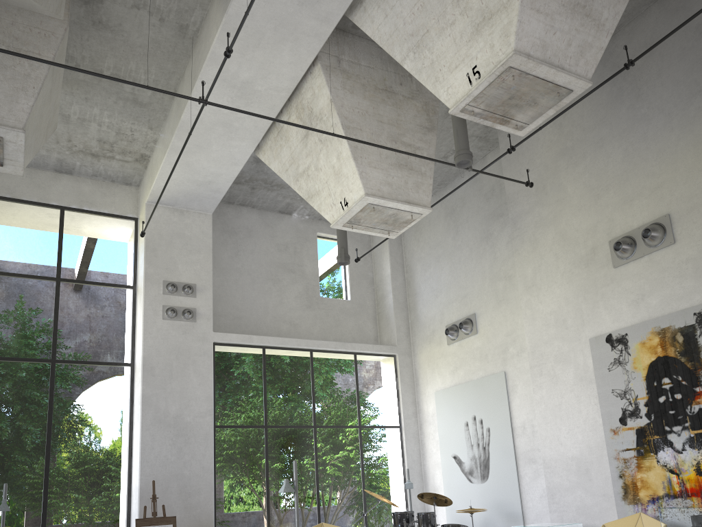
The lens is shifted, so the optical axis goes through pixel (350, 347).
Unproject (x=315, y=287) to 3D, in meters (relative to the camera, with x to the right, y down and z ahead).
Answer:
(-0.89, -1.48, 14.96)

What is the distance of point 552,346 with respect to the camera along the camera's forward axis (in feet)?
34.2

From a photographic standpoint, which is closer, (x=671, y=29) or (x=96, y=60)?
(x=671, y=29)

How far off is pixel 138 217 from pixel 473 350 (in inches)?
309

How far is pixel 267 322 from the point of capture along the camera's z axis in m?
14.1

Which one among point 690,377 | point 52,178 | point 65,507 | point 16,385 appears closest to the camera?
point 690,377

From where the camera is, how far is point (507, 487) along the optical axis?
11721mm

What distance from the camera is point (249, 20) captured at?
26.2 ft

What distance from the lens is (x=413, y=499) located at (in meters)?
13.9

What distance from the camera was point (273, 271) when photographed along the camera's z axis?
1450cm

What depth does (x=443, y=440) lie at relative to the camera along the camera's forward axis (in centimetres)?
1356

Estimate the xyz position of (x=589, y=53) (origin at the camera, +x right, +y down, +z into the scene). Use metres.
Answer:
(2.62, -3.22, 6.62)

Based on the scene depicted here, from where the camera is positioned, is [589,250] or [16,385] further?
[16,385]

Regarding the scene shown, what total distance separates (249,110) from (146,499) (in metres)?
7.13

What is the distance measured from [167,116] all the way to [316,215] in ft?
16.5

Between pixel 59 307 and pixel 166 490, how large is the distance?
21.7 m

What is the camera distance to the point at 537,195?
11.0 m

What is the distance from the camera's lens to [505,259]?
12.2m

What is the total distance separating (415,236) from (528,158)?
14.2ft

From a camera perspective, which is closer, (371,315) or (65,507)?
(371,315)

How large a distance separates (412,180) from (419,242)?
19.0ft

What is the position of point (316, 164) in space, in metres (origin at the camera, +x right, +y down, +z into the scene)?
(-0.55, -2.91, 9.57)

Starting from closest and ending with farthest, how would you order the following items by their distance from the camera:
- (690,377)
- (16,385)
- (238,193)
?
(690,377)
(238,193)
(16,385)
